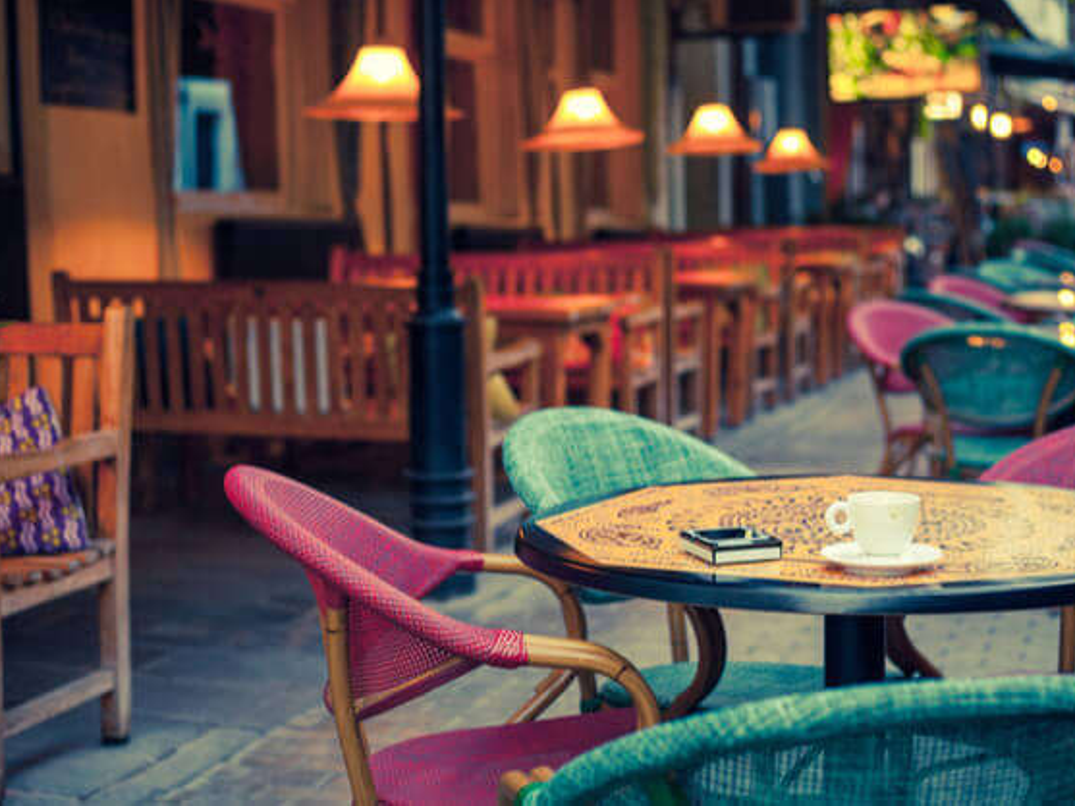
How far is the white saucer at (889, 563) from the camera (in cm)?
193.3
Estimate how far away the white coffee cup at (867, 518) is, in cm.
193.9
